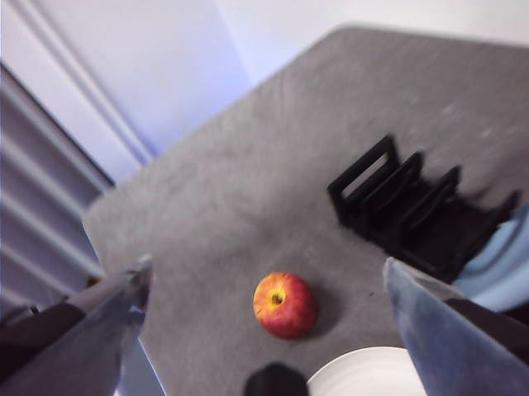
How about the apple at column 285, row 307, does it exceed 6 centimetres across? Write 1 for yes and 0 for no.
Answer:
1
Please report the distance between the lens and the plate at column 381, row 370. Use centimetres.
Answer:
Depth: 36.6 centimetres.
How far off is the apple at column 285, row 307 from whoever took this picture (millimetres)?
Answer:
398 millimetres.
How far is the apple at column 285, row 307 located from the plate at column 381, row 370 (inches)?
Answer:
Approximately 4.4 inches.
